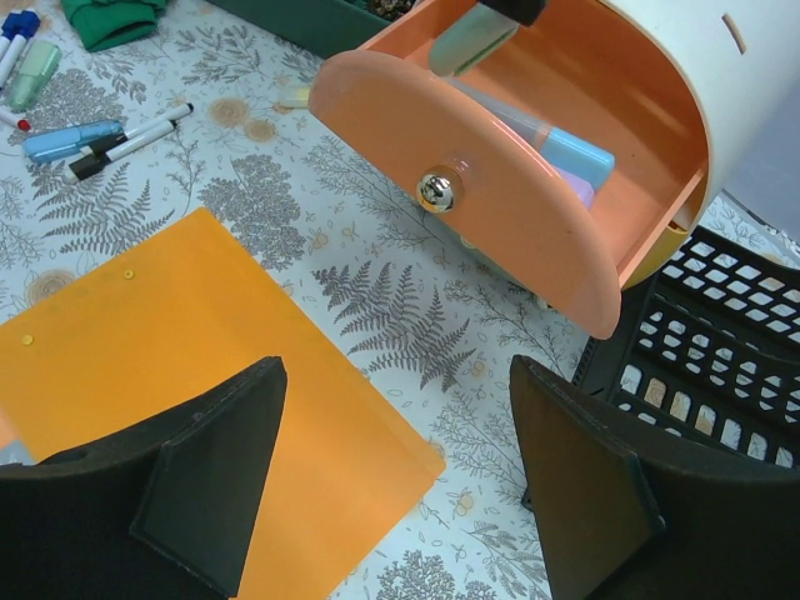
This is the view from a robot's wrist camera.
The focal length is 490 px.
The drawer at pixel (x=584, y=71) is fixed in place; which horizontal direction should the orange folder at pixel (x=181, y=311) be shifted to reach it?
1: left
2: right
2
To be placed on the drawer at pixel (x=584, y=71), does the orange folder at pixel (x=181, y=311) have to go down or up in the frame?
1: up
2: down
1
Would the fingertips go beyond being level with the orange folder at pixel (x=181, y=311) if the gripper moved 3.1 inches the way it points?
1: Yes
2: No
2
